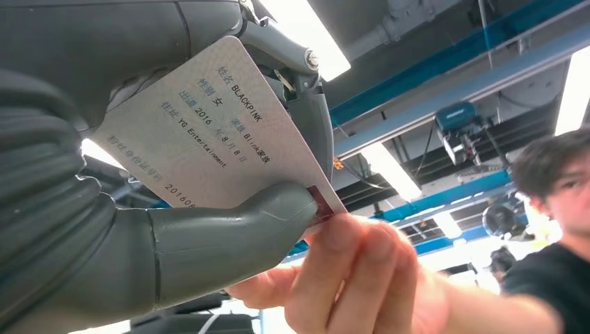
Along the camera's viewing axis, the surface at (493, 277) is 1567 mm out.
